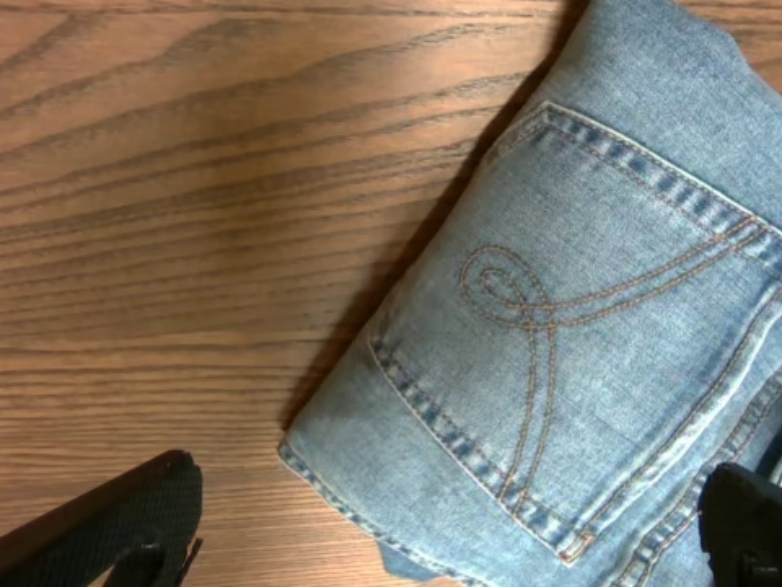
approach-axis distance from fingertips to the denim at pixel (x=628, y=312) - 89 millimeters.
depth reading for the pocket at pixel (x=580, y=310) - 181 millimeters.
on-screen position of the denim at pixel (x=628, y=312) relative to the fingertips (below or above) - Above.
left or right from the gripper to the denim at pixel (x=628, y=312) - Right.
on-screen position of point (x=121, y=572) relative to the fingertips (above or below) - Below.
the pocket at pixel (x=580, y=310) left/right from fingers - Right: 44 millimeters.
